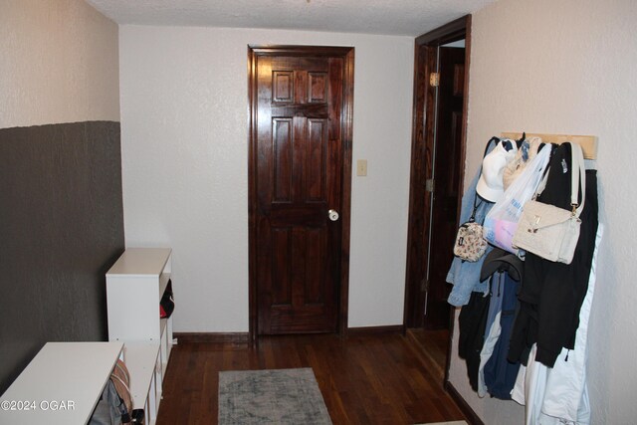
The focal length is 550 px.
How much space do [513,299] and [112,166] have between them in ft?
8.06

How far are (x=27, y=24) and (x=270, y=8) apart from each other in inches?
51.3

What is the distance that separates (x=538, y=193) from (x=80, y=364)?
1828mm

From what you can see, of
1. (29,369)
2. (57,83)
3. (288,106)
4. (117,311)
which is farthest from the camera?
(288,106)

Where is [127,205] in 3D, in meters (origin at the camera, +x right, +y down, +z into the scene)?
(-1.30, -0.05, 3.74)

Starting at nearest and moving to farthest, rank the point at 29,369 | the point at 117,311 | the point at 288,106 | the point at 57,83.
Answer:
the point at 29,369
the point at 57,83
the point at 117,311
the point at 288,106

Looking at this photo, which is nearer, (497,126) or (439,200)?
(497,126)

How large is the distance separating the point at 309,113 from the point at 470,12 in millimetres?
1306

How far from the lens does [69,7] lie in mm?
2586

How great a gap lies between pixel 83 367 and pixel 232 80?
226 cm

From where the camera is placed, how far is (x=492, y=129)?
2768 millimetres

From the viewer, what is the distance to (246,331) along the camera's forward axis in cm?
399

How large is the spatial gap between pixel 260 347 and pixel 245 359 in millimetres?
212

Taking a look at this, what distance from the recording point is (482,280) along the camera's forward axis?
226 cm

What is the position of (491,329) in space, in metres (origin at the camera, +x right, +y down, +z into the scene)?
(0.75, 0.51, 2.39)

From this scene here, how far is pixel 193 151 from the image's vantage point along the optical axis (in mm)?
3756

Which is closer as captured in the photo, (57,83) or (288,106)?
(57,83)

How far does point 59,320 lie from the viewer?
2385mm

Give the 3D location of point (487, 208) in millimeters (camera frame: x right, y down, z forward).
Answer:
(773, -18, 2518)

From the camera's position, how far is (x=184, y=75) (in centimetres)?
367

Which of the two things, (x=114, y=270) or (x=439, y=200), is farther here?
(x=439, y=200)

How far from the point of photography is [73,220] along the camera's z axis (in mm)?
2557

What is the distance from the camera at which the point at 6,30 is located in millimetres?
1920
